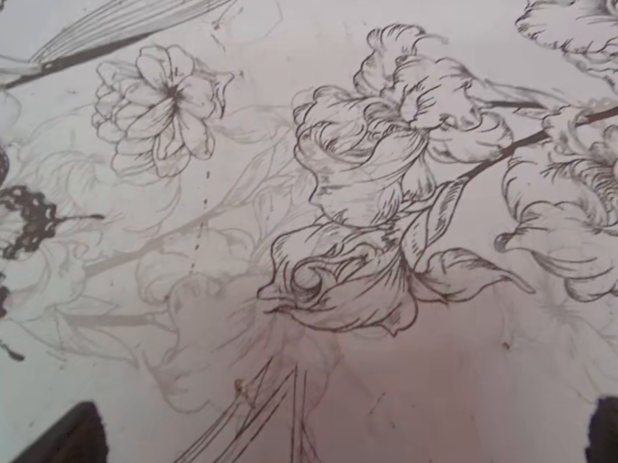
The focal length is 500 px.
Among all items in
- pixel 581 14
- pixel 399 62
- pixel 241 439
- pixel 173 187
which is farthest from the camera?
pixel 581 14

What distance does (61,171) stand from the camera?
0.607 feet

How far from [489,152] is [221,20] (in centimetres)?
13.2

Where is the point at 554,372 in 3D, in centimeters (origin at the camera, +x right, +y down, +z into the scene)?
(7.9, 4.1, 16.3)

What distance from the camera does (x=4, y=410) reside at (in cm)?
15.4

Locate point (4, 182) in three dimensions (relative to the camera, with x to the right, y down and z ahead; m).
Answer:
(-0.106, -0.018, 0.182)

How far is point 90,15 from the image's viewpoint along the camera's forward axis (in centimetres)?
21.8

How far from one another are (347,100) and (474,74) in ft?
0.20

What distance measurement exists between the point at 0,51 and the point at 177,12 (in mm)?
73

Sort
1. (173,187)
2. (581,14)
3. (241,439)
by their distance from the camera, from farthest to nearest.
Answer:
(581,14), (173,187), (241,439)

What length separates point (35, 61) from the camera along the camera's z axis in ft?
0.68

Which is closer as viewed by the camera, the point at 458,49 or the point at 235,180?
the point at 235,180

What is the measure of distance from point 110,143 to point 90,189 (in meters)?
0.02

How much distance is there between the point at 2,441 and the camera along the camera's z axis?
5.94 inches

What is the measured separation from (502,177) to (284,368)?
0.351 ft

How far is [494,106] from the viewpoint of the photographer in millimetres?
207

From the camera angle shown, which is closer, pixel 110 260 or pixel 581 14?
pixel 110 260

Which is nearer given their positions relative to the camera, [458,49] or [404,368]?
[404,368]

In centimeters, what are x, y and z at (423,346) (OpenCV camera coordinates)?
(3.8, 3.3, 16.5)

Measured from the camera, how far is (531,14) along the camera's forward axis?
23.4 cm

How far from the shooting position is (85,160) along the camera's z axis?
187 millimetres

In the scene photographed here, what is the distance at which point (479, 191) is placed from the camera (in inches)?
7.44
